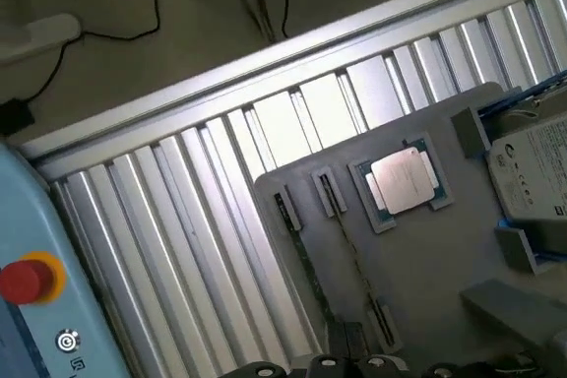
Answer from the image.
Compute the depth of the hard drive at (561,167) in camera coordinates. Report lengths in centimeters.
It's about 21.3 centimeters away.
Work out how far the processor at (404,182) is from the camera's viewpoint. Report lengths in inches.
The processor at (404,182) sits about 11.3 inches away.
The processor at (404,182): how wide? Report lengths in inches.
1.8 inches
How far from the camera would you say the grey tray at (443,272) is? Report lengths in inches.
Somewhere near 12.0 inches.
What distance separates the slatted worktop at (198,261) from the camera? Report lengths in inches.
I'd say 12.4 inches.
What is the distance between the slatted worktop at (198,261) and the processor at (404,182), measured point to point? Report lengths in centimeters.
17.5 centimeters or so.
